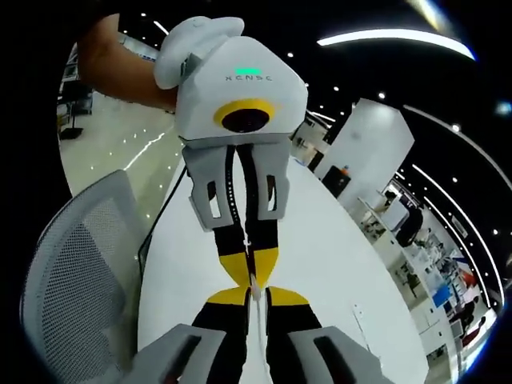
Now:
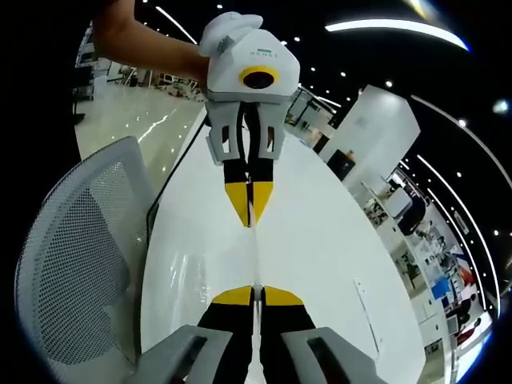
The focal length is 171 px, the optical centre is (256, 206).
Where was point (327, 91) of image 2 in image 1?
[321, 106]
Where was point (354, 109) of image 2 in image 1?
[347, 123]
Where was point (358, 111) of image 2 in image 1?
[351, 125]
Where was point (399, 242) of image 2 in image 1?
[397, 254]
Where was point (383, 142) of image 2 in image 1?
[378, 156]
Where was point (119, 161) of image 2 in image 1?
[109, 196]
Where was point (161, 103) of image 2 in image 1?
[158, 120]
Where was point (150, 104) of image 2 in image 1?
[147, 120]
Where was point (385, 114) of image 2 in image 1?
[379, 127]
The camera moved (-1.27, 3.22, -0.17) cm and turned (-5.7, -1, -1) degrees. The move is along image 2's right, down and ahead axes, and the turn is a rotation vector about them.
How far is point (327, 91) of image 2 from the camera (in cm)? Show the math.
Same point in image 1: (321, 106)
Lens distortion: too large to triangulate
Depth by eye: about 425.8 cm
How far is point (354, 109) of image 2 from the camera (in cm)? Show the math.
Same point in image 1: (347, 123)
Lens distortion: too large to triangulate
Depth by eye: about 247.4 cm
